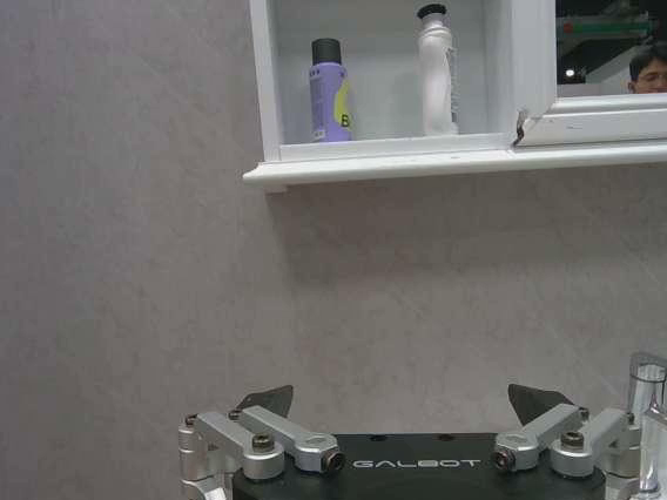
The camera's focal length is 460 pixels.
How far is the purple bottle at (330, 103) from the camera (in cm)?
51.8
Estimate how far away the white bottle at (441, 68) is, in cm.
51.4
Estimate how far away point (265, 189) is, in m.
0.590
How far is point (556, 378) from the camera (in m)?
0.654
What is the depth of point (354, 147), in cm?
49.7
